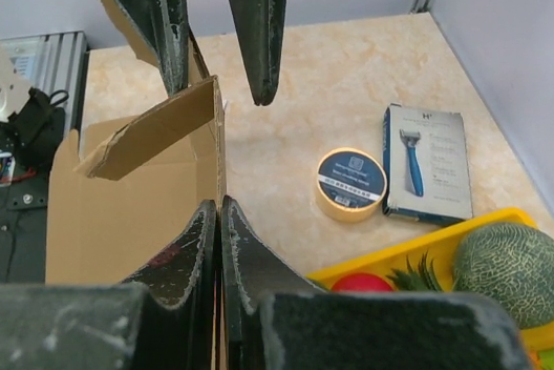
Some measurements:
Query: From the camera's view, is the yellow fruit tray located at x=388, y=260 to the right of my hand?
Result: Yes
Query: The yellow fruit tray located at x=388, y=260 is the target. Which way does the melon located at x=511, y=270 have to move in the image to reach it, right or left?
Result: Left
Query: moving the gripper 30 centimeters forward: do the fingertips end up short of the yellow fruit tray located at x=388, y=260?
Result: No
